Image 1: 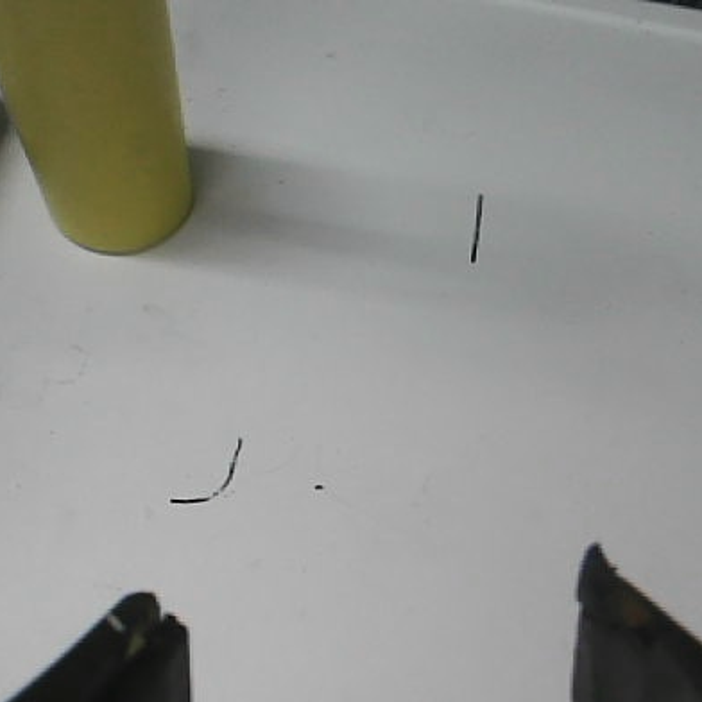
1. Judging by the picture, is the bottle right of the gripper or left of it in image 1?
left
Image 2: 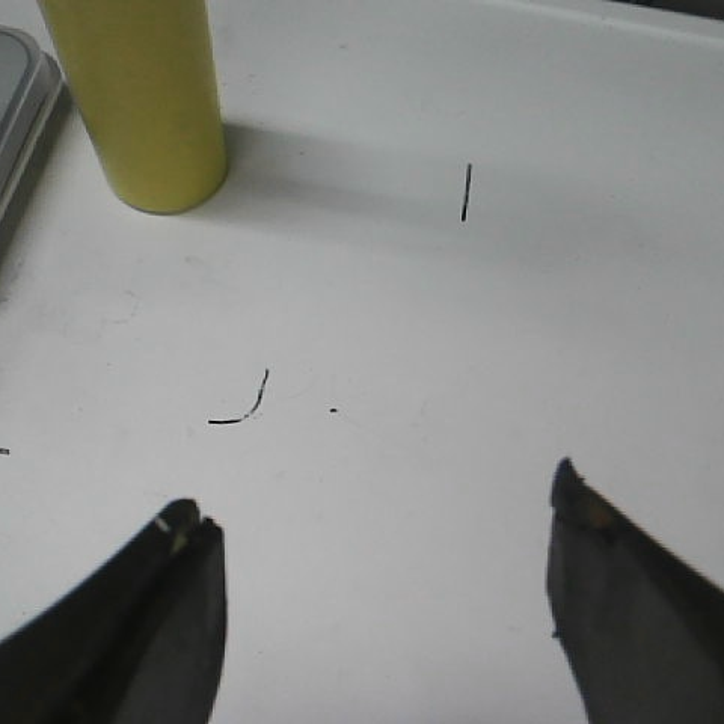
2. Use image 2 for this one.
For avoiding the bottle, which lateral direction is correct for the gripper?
right
